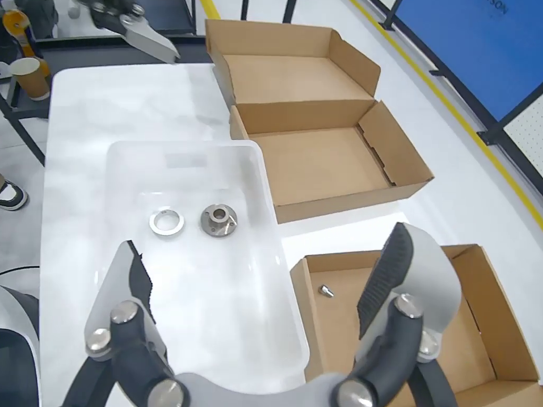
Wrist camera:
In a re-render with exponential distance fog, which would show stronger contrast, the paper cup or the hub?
The hub.
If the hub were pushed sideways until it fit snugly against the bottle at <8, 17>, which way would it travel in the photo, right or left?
Left.
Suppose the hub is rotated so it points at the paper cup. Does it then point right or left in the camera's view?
Left.
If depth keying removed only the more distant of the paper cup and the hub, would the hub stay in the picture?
Yes.
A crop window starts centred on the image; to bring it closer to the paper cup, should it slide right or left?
Left.
